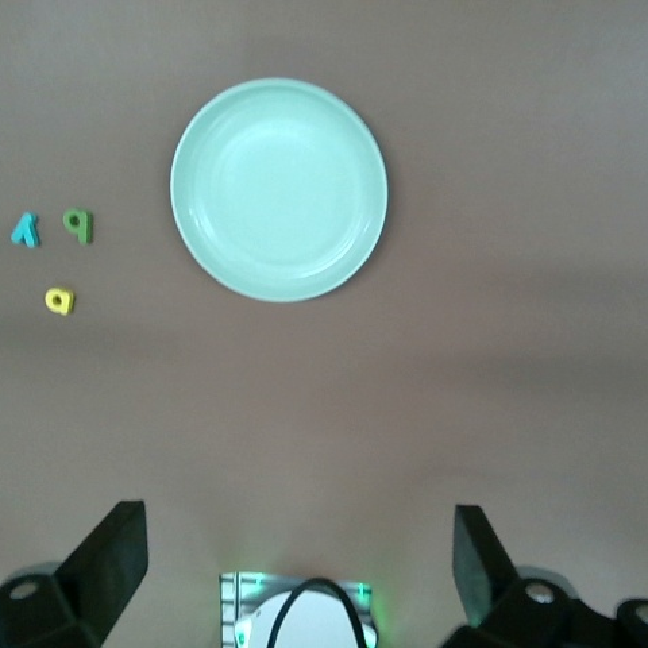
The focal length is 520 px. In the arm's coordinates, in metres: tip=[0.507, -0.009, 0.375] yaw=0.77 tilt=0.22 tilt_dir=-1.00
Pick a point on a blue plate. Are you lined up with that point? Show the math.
Blue plate: pixel (280, 176)
Where the gripper would land: (340, 265)
Gap right in the image ≈ -0.056 m
Gap up in the image ≈ 0.083 m
Image right, in the arm's axes = (cos(yaw), sin(yaw)) = (cos(0.77), sin(0.77)) = (0.718, 0.696)
Image up, in the arm's axes = (-sin(yaw), cos(yaw)) = (-0.696, 0.718)
Move = gap right × image right + gap up × image up = -0.056 × (0.718, 0.696) + 0.083 × (-0.696, 0.718) = (-0.098, 0.021) m
Target = tip + move = (0.507, -0.009) + (-0.098, 0.021) = (0.409, 0.012) m
Distance to move = √((-0.098)² + 0.021²) = 0.100 m
Lined up (within 0.02 m)? 0.100 ≥ 0.02, so no
